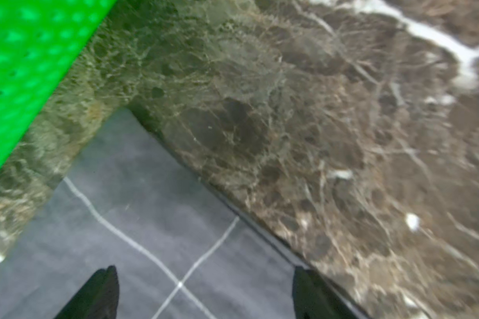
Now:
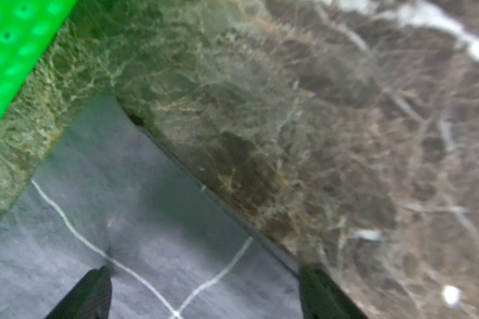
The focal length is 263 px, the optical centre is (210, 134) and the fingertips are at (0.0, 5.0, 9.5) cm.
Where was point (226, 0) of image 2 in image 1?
out of view
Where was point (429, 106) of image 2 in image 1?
[381, 71]
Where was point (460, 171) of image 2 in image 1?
[409, 120]
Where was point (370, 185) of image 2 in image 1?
[341, 134]
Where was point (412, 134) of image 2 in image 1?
[371, 94]
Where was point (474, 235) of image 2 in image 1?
[425, 171]
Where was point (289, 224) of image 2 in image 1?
[280, 169]
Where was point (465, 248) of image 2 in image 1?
[420, 182]
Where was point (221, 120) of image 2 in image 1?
[224, 88]
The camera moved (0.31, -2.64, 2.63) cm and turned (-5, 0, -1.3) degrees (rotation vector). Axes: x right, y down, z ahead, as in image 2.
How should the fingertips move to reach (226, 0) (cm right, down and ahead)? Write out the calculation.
Match in image 1: out of view, so can't triangulate
Depth by eye ≈ 9.4 cm
Right of the camera ≈ 0.6 cm
Down from the camera ≈ -4.5 cm
Offset = (right, down, depth) - fingertips = (0.6, -4.5, 9.4) - (0.0, 5.0, 9.5) = (0.6, -9.5, -0.1) cm
Between the fingers? no
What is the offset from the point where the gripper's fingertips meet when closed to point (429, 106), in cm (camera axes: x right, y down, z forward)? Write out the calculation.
Match in image 1: (381, 71)
Lens distortion: small, but non-square pixels can throw off triangulation
Depth by eye ≈ 9.2 cm
Right of the camera = (x - centre x) × depth / focal length = (429 - 210) × 9.2 / 263 = 7.7 cm
Down from the camera = (y - centre y) × depth / focal length = (106 - 134) × 9.2 / 263 = -1.0 cm
Offset = (right, down, depth) - fingertips = (7.7, -1.0, 9.2) - (0.0, 5.0, 9.5) = (7.7, -6.0, -0.3) cm
Between the fingers? no
